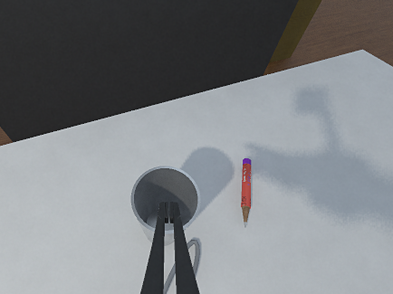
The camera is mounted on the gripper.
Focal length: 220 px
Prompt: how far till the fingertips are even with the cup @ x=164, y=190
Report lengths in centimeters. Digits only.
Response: 13.3

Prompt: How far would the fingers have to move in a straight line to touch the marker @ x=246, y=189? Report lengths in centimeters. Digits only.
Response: 23.6

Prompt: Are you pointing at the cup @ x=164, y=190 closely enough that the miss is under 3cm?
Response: no

